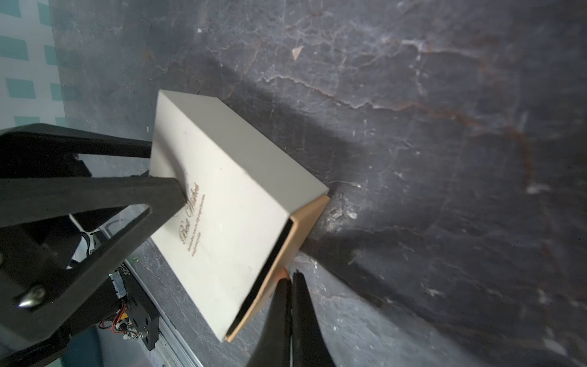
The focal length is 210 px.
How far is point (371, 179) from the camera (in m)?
0.088
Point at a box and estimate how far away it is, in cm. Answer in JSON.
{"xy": [239, 230], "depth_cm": 8.8}
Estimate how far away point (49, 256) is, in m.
0.091
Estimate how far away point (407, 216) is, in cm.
8.3
